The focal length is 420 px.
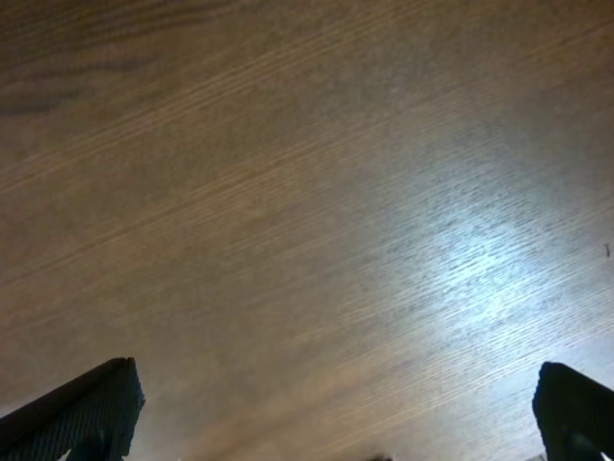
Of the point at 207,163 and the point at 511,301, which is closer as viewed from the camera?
the point at 207,163

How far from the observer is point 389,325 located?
0.907 feet

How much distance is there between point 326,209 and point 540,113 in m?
0.138

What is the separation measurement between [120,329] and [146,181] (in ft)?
0.324

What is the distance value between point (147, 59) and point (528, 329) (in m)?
0.294

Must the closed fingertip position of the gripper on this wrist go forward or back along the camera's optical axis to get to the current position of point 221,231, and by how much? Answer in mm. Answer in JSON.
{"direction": "forward", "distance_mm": 155}

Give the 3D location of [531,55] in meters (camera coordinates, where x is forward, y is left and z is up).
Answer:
(0.223, -0.126, 0.098)

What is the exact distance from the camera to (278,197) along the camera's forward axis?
0.802 feet

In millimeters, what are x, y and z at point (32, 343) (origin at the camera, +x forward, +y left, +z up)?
(269, 171, -71)

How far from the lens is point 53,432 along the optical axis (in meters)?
0.070

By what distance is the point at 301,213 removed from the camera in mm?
248

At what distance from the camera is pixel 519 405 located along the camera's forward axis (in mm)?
305

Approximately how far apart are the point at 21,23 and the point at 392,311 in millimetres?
258

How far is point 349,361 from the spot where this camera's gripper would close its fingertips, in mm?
199

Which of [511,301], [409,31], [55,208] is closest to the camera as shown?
[409,31]

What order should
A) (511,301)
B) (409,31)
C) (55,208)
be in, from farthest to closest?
1. (511,301)
2. (55,208)
3. (409,31)

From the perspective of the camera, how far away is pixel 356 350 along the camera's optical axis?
0.281m

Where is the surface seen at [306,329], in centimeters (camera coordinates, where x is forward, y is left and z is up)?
(27.4, 0.0, -6.5)

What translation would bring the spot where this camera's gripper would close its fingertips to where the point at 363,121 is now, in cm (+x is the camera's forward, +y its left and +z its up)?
(13.7, -2.6, 9.6)

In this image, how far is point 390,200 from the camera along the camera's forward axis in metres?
0.247

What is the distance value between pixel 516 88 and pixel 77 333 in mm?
303

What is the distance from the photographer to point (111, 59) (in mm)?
217

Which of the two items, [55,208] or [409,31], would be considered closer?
[409,31]

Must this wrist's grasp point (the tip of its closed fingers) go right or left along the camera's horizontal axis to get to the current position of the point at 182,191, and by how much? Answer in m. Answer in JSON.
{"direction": "left", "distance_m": 0.076}

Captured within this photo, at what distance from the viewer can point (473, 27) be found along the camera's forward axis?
21.7 centimetres

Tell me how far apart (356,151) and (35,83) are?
171 mm
